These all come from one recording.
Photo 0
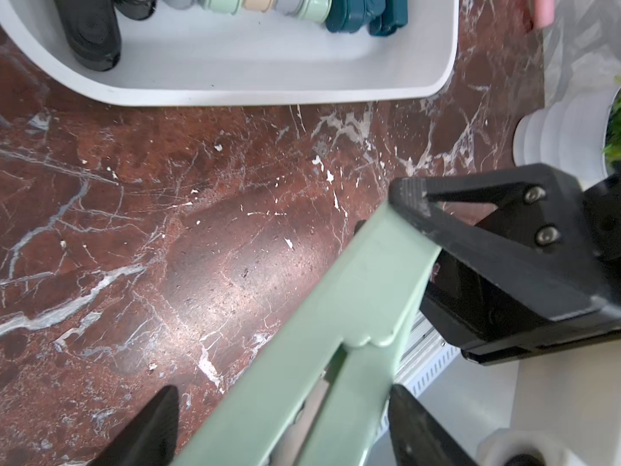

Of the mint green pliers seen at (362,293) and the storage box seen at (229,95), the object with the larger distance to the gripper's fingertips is the storage box.
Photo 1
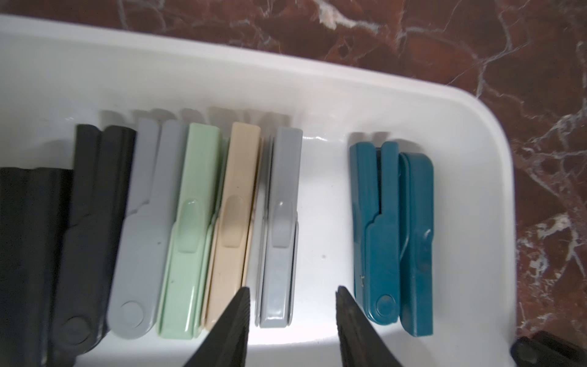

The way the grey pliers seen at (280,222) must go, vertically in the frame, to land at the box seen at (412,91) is up.
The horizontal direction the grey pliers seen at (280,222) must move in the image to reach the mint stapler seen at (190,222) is left.
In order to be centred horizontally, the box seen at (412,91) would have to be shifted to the left.
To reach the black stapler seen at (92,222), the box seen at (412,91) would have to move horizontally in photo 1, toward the left.
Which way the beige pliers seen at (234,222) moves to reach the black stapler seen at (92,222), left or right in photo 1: left.
